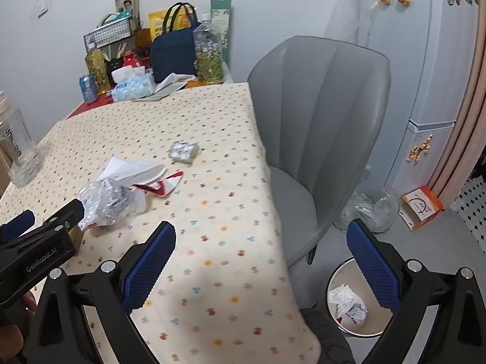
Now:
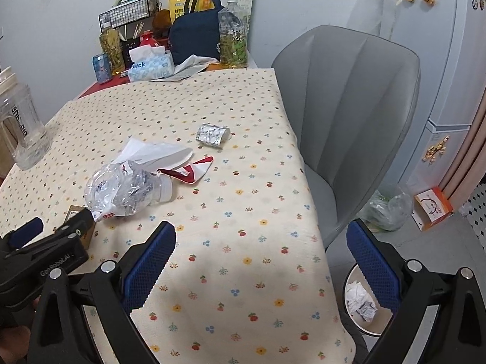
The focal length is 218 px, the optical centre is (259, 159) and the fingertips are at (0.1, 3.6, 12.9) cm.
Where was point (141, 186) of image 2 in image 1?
[118, 199]
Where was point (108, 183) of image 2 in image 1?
[92, 198]
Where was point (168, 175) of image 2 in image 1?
[142, 189]
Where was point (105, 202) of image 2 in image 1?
[89, 214]
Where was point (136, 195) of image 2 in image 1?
[115, 207]
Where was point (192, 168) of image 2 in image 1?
[164, 182]
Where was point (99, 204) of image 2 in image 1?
[84, 216]
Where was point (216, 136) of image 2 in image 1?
[185, 152]
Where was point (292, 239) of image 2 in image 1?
[249, 243]
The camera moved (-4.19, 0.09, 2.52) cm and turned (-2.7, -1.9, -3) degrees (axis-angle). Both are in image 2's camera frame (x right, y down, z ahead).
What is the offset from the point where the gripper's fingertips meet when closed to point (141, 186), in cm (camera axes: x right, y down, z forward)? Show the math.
Match in image 1: (118, 199)
Lens distortion: too large to triangulate
Depth ≈ 20.8 cm
Right of the camera ≈ -12.8 cm
Down from the camera ≈ 2.9 cm
Offset = (right, down, depth) - fingertips = (-12.8, 2.9, 20.8) - (0.1, 3.6, 12.9) = (-12.9, -0.7, 7.9) cm
Is that point where the fingertips would close? no
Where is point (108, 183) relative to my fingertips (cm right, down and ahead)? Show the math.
Match in image 1: (92, 198)
Lens distortion: too large to triangulate
Depth ≈ 19.4 cm
Right of the camera ≈ -16.5 cm
Down from the camera ≈ 2.7 cm
Offset = (right, down, depth) - fingertips = (-16.5, 2.7, 19.4) - (0.1, 3.6, 12.9) = (-16.6, -0.9, 6.5) cm
Is that point where the fingertips would close? no
